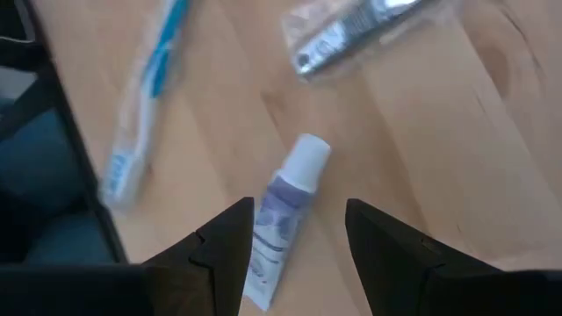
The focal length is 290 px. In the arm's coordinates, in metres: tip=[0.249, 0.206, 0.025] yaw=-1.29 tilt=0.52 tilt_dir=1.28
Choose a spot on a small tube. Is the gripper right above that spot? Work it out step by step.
Small tube: pixel (281, 218)
Going straight down, the gripper lands at: (330, 191)
Gap right in the picture: about -0.016 m
Gap up in the picture: about -0.010 m
Picture right, in the arm's axes = (cos(yaw), sin(yaw)) = (cos(-1.29), sin(-1.29)) = (0.277, -0.961)
Picture up, in the arm's axes = (-sin(yaw), cos(yaw)) = (0.961, 0.277)
Move = gap right * picture right + gap up * picture up = -0.016 * (0.277, -0.961) + (-0.010) * (0.961, 0.277) = (-0.014, 0.013) m
Goal = tip + move = (0.249, 0.206) + (-0.014, 0.013) = (0.235, 0.219) m
Distance to move = sqrt((-0.014)^2 + 0.013^2) = 0.019 m
Lined up (within 0.02 m)? 0.019 < 0.02, so yes
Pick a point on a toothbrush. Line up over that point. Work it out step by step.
Toothbrush: pixel (161, 66)
Going straight down, the gripper lands at: (330, 191)
Gap right in the picture: about -0.099 m
Gap up in the picture: about 0.068 m
Picture right, in the arm's axes = (cos(yaw), sin(yaw)) = (cos(-1.29), sin(-1.29)) = (0.277, -0.961)
Picture up, in the arm's axes = (-sin(yaw), cos(yaw)) = (0.961, 0.277)
Move = gap right * picture right + gap up * picture up = -0.099 * (0.277, -0.961) + 0.068 * (0.961, 0.277) = (0.038, 0.114) m
Goal = tip + move = (0.249, 0.206) + (0.038, 0.114) = (0.287, 0.320) m
Distance to move = sqrt(0.038^2 + 0.114^2) = 0.120 m
Lined up already (within 0.02 m)? 0.120 >= 0.02, so no
